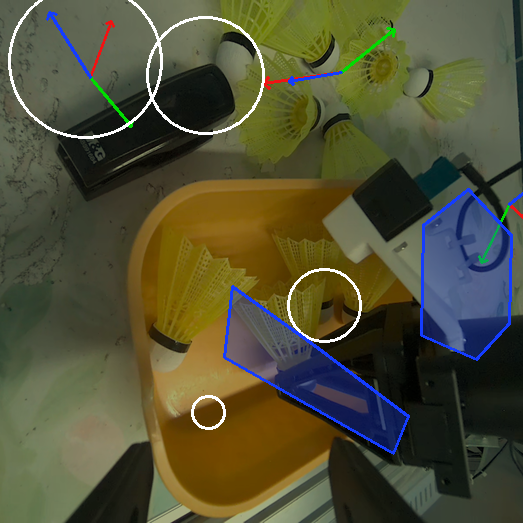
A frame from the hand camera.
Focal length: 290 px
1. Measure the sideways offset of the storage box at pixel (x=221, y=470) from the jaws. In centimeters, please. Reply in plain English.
Lining my fingers up with the storage box at pixel (x=221, y=470) takes a sideways move of 1.1 cm to the left.
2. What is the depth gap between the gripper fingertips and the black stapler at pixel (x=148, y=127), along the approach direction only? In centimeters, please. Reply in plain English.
Moving straight along its axis, the tool tip reaches the level of the black stapler at pixel (x=148, y=127) after 11.6 cm.
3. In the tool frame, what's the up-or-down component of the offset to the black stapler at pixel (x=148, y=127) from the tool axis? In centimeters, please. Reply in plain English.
Relative to where the jaws point in the wrist view, the black stapler at pixel (x=148, y=127) is 8.5 cm up.
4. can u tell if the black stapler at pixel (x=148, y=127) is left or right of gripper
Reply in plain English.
Relative to the gripper, the black stapler at pixel (x=148, y=127) is on the left.
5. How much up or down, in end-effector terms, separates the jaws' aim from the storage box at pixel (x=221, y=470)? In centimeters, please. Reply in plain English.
In the tool frame, the storage box at pixel (x=221, y=470)'s up/down displacement from the approach line is 8.5 cm down.
